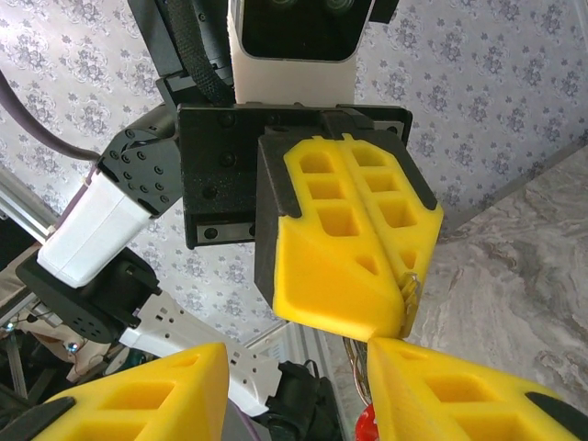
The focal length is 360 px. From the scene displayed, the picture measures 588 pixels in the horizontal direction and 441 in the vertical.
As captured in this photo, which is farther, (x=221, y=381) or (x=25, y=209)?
(x=25, y=209)

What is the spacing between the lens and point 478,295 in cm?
56.2

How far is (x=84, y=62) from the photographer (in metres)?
0.574

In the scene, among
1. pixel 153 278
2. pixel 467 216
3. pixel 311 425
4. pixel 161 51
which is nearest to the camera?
pixel 161 51

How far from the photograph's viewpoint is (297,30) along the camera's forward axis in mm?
115

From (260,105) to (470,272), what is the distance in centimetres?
58.0

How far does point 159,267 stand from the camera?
28.97 inches

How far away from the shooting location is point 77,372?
1.176 metres

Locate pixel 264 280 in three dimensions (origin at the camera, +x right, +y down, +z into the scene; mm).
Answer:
(-10, 20, 121)

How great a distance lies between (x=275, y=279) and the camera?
0.104 metres

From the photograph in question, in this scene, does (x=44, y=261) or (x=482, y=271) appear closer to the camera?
(x=44, y=261)

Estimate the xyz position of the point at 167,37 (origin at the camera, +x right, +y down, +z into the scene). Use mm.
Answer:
(-69, -100, 193)

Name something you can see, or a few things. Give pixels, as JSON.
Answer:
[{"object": "keyring", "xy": [367, 428]}]

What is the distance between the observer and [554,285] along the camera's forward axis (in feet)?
1.640

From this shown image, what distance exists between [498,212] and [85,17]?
778 millimetres

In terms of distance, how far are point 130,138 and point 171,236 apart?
50.1cm

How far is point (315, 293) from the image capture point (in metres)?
0.095
